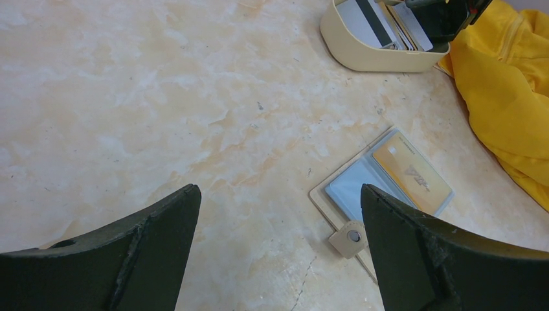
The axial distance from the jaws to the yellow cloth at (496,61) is 25 cm.
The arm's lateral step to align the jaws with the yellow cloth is 29 cm to the right.
